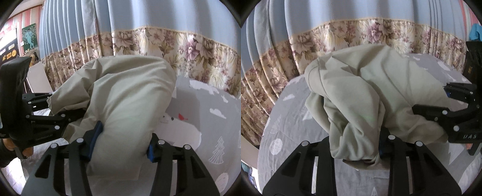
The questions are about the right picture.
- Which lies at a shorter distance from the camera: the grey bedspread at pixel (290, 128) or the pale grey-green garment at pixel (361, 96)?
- the pale grey-green garment
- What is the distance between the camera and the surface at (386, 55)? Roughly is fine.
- approximately 141 mm
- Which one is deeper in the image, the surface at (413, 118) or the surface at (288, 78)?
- the surface at (288, 78)
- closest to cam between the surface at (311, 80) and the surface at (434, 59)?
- the surface at (311, 80)
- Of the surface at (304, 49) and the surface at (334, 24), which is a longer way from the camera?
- the surface at (304, 49)
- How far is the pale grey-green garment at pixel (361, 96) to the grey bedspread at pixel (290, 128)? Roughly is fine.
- approximately 246 mm
